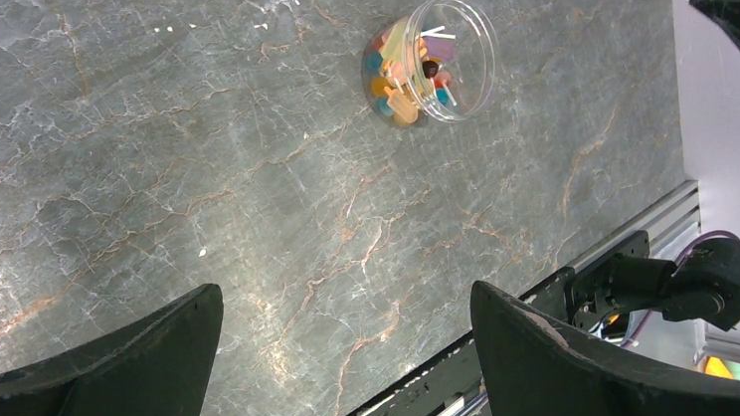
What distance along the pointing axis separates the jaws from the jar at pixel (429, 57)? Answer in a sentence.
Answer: Along where the gripper points, the separation between its tips and the jar at pixel (429, 57) is 9.7 in.
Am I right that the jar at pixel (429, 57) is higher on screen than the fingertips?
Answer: Yes.
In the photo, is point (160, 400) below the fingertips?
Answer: Yes.
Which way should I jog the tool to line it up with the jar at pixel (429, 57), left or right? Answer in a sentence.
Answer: The lateral correction needed for the jar at pixel (429, 57) is to the right.
